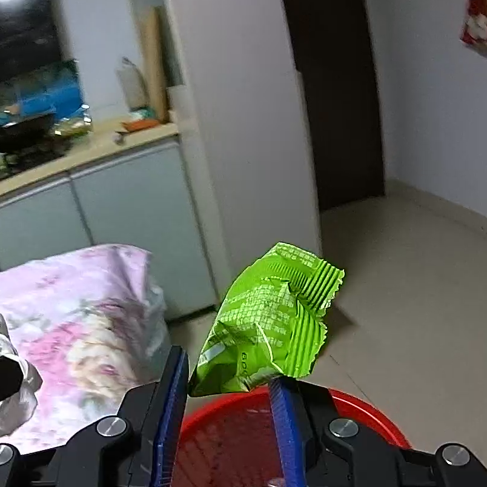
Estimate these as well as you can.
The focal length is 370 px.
In camera coordinates, the crinkled green snack wrapper has a depth of 4.5 inches.
In camera coordinates, the red basket has a depth of 12.2 inches.
The crinkled green snack wrapper has a width of 1.4 inches.
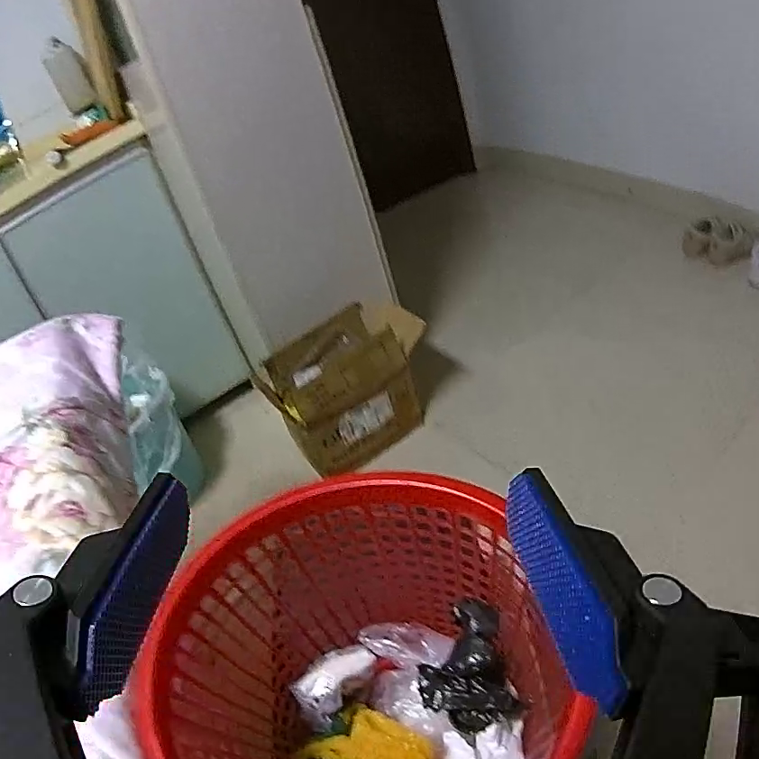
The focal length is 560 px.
In camera coordinates, the red basket has a depth of 11.7 inches.
In camera coordinates, the cardboard box at (341, 383) has a depth of 42.2 inches.
The cardboard box at (341, 383) has a width of 12.2 inches.
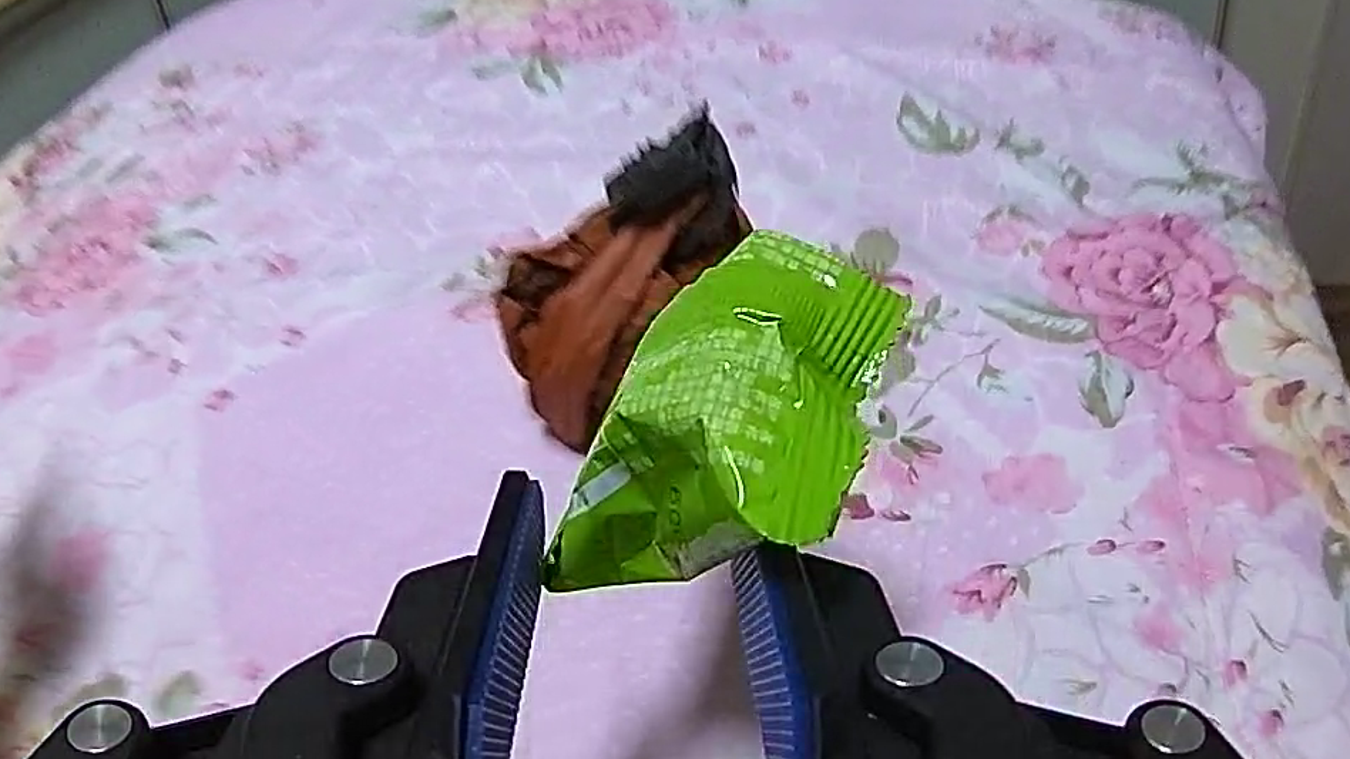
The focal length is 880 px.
In camera coordinates, the crinkled green snack wrapper has a depth of 4.5 inches.
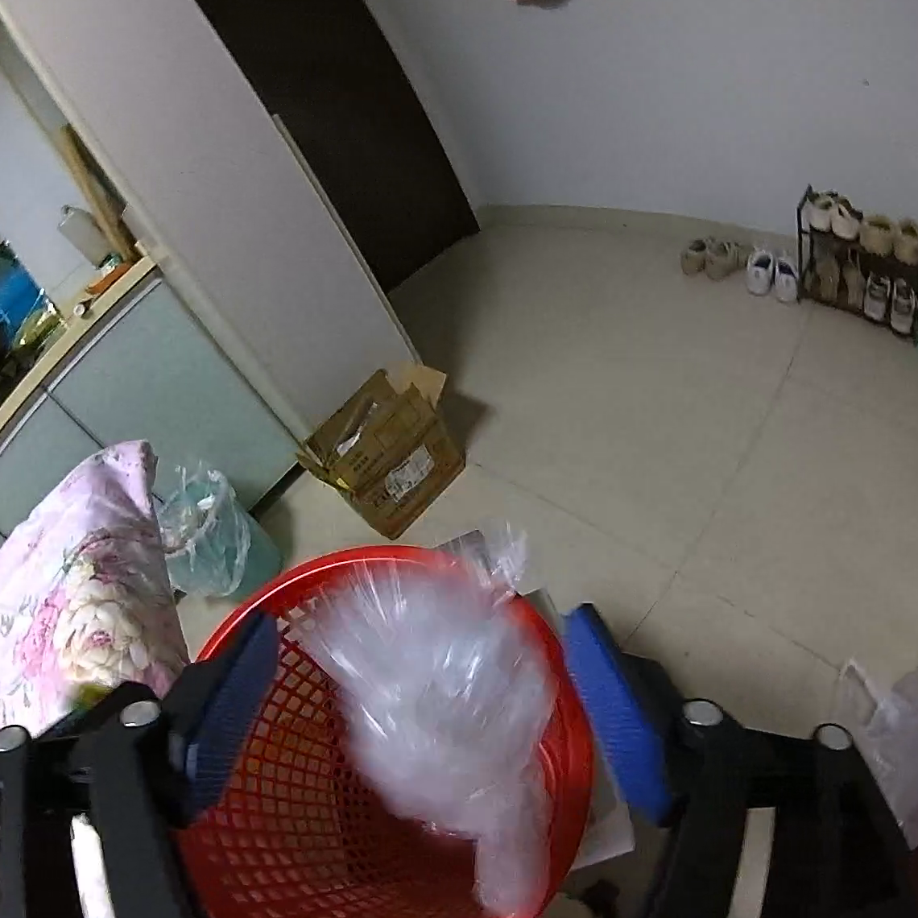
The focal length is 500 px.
In camera coordinates, the white plastic bag at (447, 688) has a depth of 6.1 inches.
